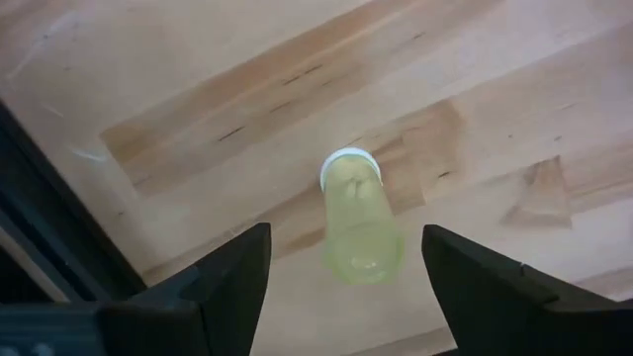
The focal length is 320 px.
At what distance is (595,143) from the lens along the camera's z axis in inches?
5.49

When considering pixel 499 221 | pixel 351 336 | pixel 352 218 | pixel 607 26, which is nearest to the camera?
pixel 352 218

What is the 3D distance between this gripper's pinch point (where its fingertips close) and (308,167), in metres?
0.048

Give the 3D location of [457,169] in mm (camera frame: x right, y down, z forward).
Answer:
(63, -5, 146)

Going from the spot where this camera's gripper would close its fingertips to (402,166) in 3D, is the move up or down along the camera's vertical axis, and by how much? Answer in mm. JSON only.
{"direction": "up", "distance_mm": 26}

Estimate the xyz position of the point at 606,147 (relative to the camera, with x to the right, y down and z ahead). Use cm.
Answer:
(12.7, -1.5, 14.0)

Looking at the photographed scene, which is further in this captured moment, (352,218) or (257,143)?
(257,143)

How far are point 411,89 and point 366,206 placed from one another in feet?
0.191

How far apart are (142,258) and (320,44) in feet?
0.463

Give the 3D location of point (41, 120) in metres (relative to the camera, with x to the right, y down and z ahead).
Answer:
(-0.125, -0.027, 0.142)

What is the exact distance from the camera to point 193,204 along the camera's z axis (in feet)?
0.513

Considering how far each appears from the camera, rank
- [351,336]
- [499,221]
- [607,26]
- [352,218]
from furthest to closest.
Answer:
[351,336]
[499,221]
[607,26]
[352,218]

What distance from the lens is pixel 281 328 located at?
0.186m

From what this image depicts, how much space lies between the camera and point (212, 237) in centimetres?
16.3

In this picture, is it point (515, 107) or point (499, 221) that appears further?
point (499, 221)

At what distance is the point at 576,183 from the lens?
5.78 inches

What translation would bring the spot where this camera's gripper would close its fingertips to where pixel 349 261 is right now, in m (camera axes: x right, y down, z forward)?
(-0.001, 0.005, -0.015)

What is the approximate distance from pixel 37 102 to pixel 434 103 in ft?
0.565

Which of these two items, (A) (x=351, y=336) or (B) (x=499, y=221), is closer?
(B) (x=499, y=221)

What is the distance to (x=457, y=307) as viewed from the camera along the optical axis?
8.5 centimetres

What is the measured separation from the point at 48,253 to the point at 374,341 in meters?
0.176

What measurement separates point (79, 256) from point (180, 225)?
0.048 meters

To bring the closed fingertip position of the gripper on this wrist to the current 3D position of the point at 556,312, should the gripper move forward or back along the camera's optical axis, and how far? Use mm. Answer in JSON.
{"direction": "back", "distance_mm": 55}

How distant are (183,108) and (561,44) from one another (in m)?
0.156

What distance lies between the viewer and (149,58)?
0.429ft

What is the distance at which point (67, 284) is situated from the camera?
0.515ft

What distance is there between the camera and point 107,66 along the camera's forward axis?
132 mm
